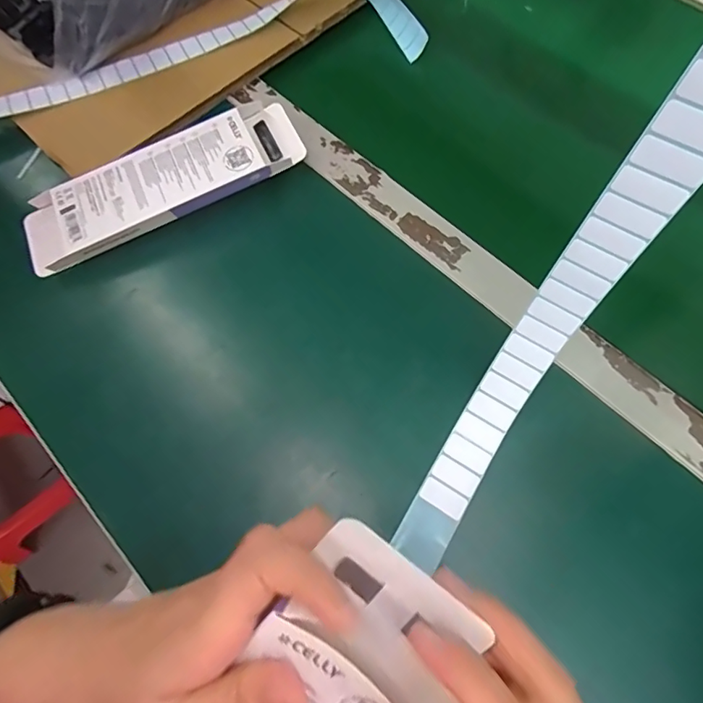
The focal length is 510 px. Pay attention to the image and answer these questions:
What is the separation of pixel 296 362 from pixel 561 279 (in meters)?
0.201

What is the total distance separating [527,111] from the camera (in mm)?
665

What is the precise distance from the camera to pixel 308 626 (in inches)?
7.56

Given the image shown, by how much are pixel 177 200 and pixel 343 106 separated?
30.6 cm

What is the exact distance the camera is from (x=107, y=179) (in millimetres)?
414

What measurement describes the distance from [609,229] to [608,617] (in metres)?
0.268

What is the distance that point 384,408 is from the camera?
1.259 feet

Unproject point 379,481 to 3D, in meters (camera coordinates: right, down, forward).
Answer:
(0.020, 0.089, 0.363)

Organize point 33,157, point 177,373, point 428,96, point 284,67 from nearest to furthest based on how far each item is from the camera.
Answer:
point 177,373, point 33,157, point 284,67, point 428,96

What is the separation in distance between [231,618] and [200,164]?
13.25 inches

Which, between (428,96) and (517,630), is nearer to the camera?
(517,630)

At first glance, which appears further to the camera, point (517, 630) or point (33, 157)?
point (33, 157)

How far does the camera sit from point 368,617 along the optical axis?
0.678 ft

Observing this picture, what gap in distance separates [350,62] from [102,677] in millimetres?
594

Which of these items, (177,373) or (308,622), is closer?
(308,622)

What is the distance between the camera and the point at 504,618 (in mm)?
191

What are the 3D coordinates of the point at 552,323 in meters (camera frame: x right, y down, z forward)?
(0.125, -0.018, 0.312)

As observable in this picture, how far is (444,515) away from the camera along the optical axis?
34.3 centimetres

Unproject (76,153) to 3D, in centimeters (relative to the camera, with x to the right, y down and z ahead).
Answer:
(-28.2, -20.5, 51.5)

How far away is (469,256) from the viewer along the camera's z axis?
1.349 ft

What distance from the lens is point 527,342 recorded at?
1.083ft

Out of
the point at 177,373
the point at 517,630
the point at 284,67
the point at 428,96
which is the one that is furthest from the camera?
the point at 428,96

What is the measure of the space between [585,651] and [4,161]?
618 millimetres
